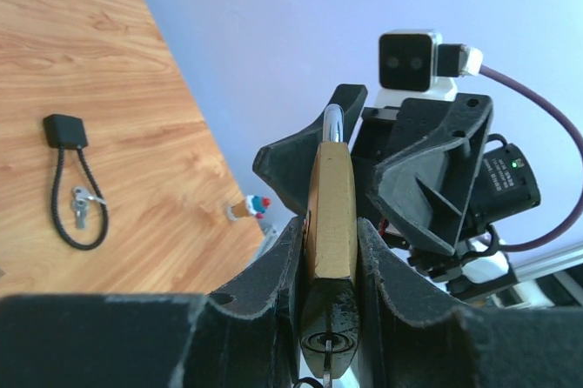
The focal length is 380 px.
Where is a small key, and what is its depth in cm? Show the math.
Position in the image: (78, 203)
Endpoints: (80, 199), (80, 229)
Size in pixels = 229 - 199 = 30 px
Physical size ≈ 3.1 cm
Distance = focal length × physical size / size in pixels = 380 × 3.1 / 30 = 39.3 cm
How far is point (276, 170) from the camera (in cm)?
18.4
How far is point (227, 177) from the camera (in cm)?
71.7
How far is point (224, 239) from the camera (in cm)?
62.2
